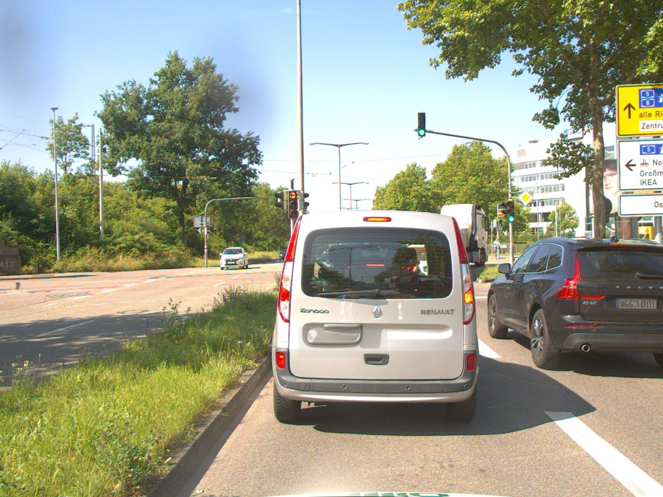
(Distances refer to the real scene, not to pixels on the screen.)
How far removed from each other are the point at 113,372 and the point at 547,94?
16.5 m

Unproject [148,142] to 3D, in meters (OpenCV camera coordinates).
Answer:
(-19.67, -10.91, 72.87)

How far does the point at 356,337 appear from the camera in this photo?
544cm

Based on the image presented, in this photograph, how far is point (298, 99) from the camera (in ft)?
78.3

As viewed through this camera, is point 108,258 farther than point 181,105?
No

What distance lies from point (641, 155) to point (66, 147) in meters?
49.7

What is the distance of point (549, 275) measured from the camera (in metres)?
8.19

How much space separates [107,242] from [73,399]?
1806 inches

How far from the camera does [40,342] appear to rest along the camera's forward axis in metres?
12.0

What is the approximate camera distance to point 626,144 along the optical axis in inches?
599

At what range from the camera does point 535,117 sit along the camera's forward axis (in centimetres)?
1969

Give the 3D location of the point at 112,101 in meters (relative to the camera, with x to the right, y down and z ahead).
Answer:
(-22.39, -14.37, 69.39)

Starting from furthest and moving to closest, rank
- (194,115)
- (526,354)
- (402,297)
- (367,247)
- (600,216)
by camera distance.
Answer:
(194,115)
(600,216)
(526,354)
(367,247)
(402,297)

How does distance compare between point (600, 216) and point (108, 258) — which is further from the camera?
point (108, 258)

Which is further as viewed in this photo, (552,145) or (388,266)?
(552,145)

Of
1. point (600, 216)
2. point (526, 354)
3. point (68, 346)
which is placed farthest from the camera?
point (600, 216)

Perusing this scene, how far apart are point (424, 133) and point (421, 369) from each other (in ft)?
62.9

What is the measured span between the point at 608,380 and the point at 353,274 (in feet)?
10.3

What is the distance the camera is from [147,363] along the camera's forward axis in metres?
7.16

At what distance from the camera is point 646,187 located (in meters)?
15.2

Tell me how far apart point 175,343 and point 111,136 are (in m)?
70.8

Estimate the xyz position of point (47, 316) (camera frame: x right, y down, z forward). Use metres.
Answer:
(-7.22, 1.64, 17.35)

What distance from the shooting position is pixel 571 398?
6.80m
